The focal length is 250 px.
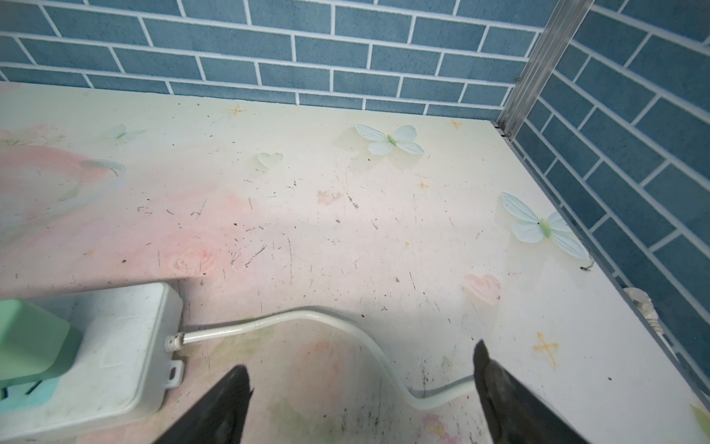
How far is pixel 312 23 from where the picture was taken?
38.8cm

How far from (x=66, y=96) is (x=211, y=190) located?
12.27 inches

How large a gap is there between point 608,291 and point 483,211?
0.15m

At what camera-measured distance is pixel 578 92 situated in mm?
394

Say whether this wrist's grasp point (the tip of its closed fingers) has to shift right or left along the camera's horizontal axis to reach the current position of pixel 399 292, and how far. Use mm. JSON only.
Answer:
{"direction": "right", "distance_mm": 38}

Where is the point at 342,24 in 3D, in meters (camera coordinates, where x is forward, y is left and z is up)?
(0.393, 0.028, 0.307)

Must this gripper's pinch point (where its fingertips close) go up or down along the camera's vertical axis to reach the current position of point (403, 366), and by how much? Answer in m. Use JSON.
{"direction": "down", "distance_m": 0.049}

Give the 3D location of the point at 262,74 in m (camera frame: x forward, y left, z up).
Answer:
(0.436, 0.172, 0.258)

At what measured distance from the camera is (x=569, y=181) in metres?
0.41

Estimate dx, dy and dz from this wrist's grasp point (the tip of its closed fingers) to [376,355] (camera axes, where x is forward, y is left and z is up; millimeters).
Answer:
(107, -13, -42)

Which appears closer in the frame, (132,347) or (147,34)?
(132,347)

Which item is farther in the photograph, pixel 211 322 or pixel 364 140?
pixel 364 140

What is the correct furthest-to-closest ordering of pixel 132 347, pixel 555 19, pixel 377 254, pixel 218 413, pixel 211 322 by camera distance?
1. pixel 555 19
2. pixel 377 254
3. pixel 211 322
4. pixel 132 347
5. pixel 218 413

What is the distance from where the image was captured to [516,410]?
0.07m

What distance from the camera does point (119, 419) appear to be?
0.14 meters

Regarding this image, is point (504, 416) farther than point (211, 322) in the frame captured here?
No

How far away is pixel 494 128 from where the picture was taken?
0.47m

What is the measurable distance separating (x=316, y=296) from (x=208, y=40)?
42.8 centimetres

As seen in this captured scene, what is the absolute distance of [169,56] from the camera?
0.41 m

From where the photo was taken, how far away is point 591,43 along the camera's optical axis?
376 mm

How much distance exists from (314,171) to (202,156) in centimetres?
14.7

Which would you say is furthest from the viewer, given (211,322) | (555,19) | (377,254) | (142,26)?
(555,19)

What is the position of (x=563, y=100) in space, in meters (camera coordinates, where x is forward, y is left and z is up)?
(0.421, -0.342, 0.209)

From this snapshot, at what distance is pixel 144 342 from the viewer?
0.16 metres

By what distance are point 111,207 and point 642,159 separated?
0.62m

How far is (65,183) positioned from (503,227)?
1.656ft

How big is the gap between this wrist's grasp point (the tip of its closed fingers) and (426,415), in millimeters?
123
